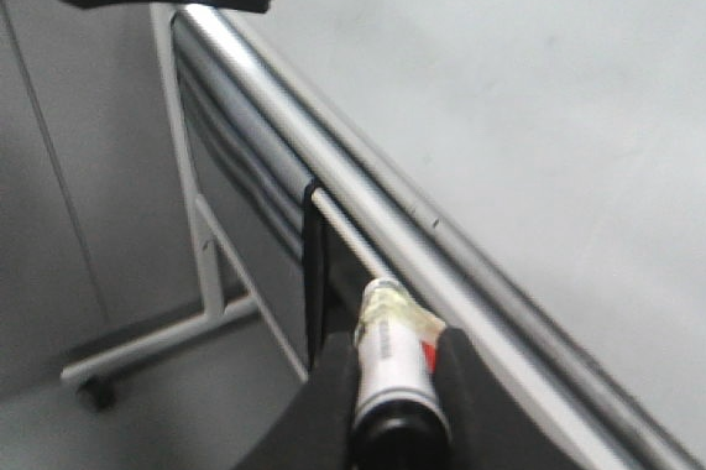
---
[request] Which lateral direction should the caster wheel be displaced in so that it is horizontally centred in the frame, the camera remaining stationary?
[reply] Right
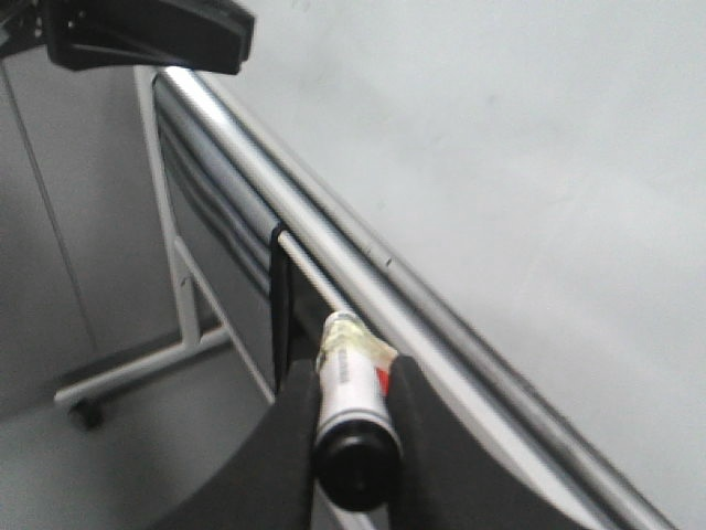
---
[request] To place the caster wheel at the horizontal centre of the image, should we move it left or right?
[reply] Right
